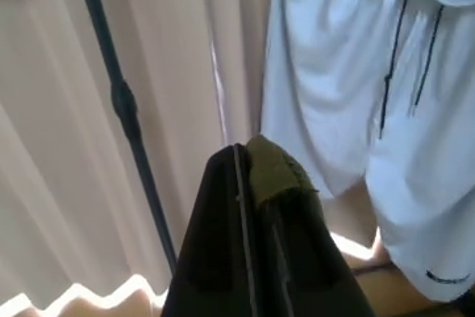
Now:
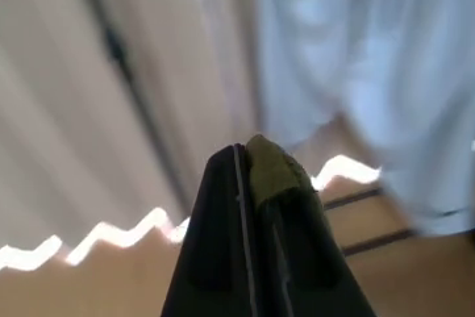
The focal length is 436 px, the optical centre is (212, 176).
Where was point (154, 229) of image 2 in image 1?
[136, 293]
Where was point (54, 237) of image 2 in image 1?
[22, 296]
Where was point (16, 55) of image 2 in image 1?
[14, 102]
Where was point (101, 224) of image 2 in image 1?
[78, 285]
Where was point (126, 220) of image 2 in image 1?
[105, 283]
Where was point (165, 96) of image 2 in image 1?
[163, 155]
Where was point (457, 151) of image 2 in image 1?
[466, 236]
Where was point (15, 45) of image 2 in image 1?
[14, 91]
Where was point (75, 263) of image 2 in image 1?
out of view
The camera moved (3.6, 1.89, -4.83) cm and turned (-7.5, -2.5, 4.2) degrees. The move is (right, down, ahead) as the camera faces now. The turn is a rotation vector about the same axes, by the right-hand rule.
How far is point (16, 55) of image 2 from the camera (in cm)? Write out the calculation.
In image 1: (14, 102)
Lens distortion: small
Corrected for the turn = (14, 102) rotated by (7.5, 2.5, -4.2) degrees = (24, 58)
Disparity in x = 24 - 16 = 8 px, too small to triangulate
Depth by eye ≈ 85.3 cm
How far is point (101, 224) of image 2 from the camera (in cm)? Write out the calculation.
In image 1: (78, 285)
Lens distortion: small
Corrected for the turn = (78, 285) rotated by (7.5, 2.5, -4.2) degrees = (108, 233)
Disparity in y = 233 - 224 = 9 px, too small to triangulate
Depth by eye ≈ 142.3 cm
